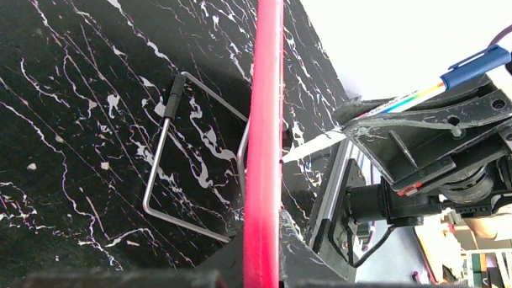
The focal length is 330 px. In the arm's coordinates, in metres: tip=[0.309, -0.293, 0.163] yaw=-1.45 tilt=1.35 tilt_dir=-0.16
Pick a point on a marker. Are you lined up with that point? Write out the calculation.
Marker: at (492, 57)
Going straight down, the gripper lands at: (102, 245)
Offset right in the image ≈ 0.108 m
Offset up in the image ≈ 0.113 m
Image right, in the arm's axes = (cos(yaw), sin(yaw)) = (cos(-1.45), sin(-1.45)) = (0.121, -0.993)
Image up, in the arm's axes = (-sin(yaw), cos(yaw)) = (0.993, 0.121)
Move = offset right × image right + offset up × image up = 0.108 × (0.121, -0.993) + 0.113 × (0.993, 0.121) = (0.125, -0.094) m
Goal = tip + move = (0.309, -0.293) + (0.125, -0.094) = (0.434, -0.387) m
Length of the move = √(0.125² + (-0.094)²) = 0.156 m
Lined up (within 0.02 m)? 0.156 ≥ 0.02, so no
